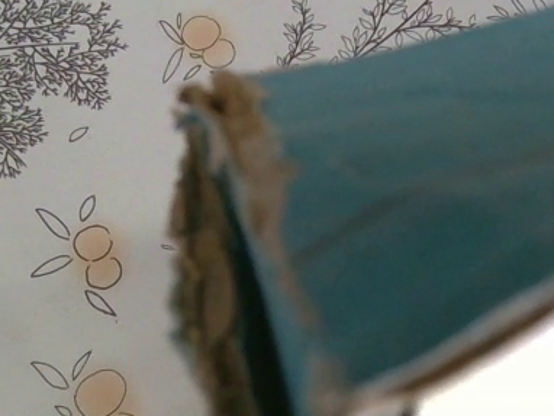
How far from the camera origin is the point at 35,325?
143mm

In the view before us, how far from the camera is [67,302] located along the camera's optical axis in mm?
143

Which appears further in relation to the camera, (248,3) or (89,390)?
(248,3)

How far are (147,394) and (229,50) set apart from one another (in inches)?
3.57

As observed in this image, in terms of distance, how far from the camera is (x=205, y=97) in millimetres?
152

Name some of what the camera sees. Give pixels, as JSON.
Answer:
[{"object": "paper box", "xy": [498, 189]}]

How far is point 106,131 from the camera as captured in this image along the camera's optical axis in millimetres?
153

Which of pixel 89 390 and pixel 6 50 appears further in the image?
pixel 6 50

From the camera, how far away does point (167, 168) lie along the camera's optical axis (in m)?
0.15

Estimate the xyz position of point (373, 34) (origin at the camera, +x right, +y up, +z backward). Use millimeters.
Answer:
(26, 46, -154)

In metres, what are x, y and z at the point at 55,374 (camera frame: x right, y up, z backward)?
(-0.053, -0.040, -0.140)

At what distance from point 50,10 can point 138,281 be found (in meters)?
0.08

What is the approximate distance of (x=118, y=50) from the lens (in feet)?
0.52

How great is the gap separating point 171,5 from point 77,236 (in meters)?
0.07

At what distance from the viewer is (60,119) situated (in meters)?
0.15

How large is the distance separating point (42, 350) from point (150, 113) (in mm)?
65

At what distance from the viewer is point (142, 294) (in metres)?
0.14
